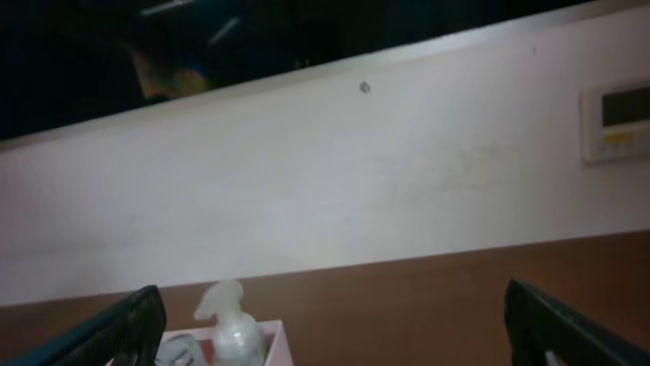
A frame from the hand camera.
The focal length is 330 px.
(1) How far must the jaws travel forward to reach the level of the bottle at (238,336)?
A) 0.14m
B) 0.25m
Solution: A)
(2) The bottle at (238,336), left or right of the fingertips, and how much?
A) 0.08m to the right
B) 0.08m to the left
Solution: B)
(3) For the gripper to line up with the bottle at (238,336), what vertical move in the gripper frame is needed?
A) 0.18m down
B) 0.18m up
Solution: A)
